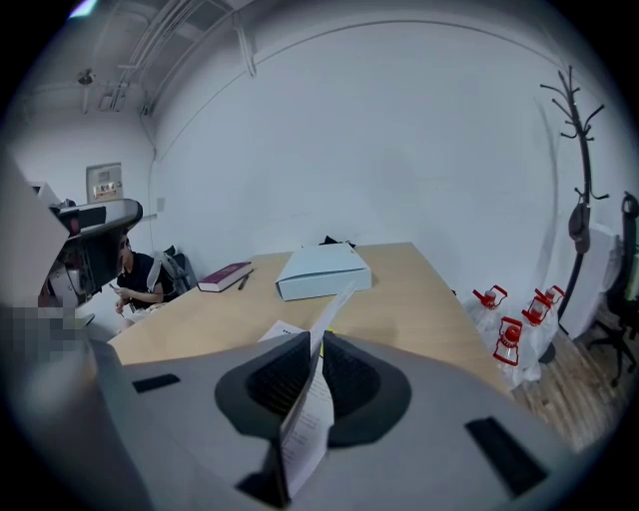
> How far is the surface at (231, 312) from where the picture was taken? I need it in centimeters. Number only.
37.6
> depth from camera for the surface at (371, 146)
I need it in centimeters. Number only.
57.5
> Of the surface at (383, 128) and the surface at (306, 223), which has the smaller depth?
surface at (383, 128)
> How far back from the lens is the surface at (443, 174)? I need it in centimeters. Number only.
50.8
